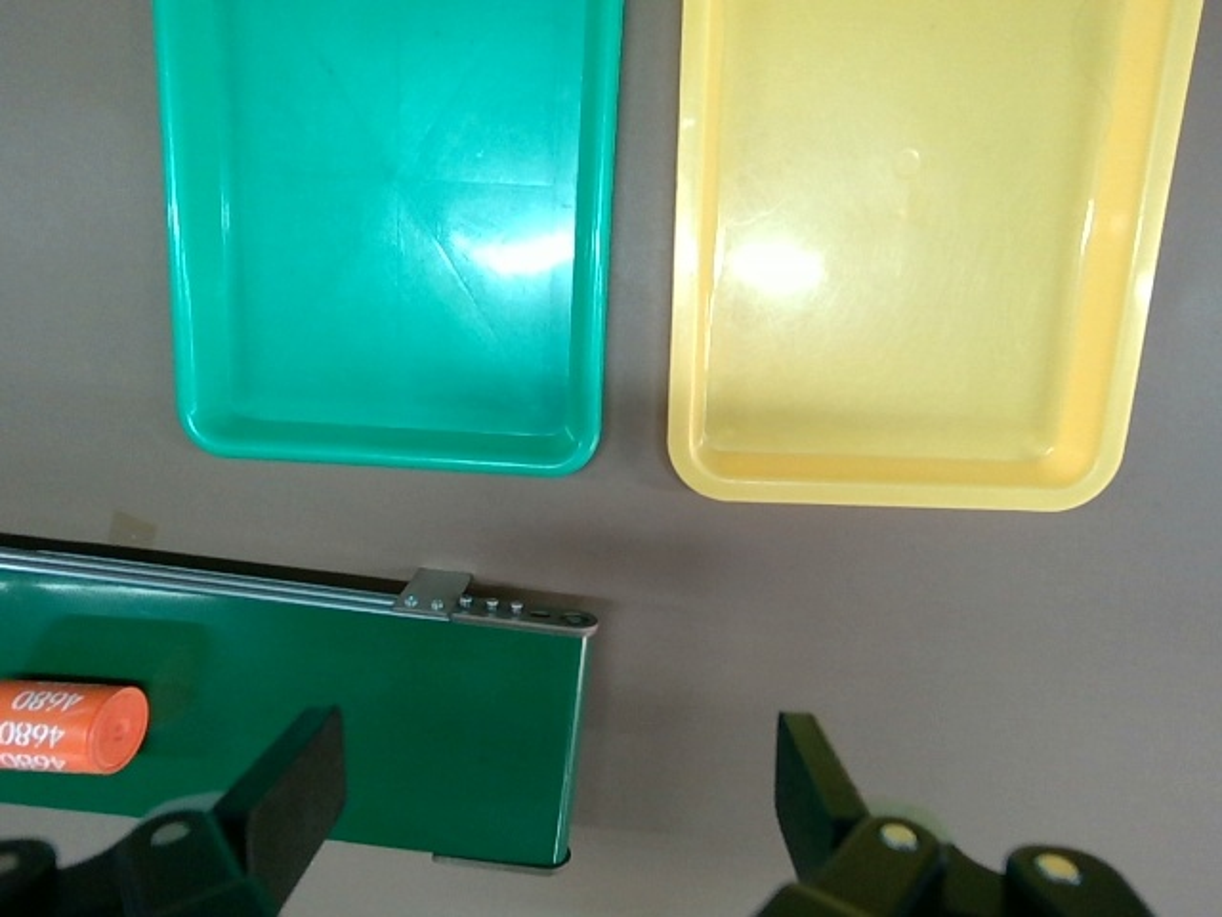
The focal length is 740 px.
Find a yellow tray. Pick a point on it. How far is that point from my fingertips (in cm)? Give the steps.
Where the fingertips would meet: pixel (567, 730), depth ≈ 16.4 cm
Yellow tray: pixel (917, 249), depth ≈ 43.0 cm
Forward = object depth − fingertip depth = 43.0 − 16.4 = 26.6 cm
Right of the fingertips ≈ 18.7 cm
Down from the fingertips ≈ -18.4 cm
Total distance = √(forward² + right² + down²) = √(26.6² + 18.7² + (-18.4)²) = 37.4 cm
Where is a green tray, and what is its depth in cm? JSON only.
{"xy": [392, 230], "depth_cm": 43.8}
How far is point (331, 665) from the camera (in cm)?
41.9
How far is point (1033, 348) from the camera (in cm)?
43.9
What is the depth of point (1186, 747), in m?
0.489
